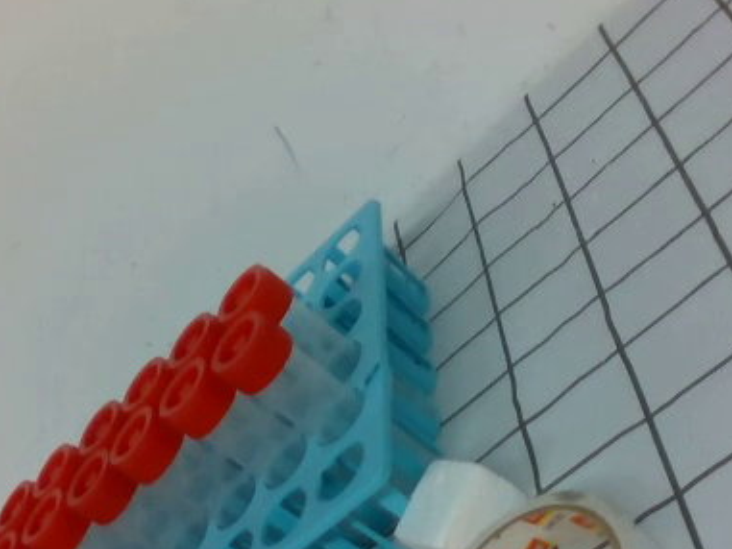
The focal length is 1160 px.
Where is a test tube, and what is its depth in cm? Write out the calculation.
Location: (260, 358)
Edge pixels: (224, 334), (352, 423)
Apparent size = sqrt((352 - 224)^2 + (423 - 334)^2) = 156 px
True size: about 5.6 cm
Depth = focal length * true size / apparent size = 1160 * 5.6 / 156 = 41.6 cm
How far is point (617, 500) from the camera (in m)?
0.36
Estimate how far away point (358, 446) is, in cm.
41.0
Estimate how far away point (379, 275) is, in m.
0.47
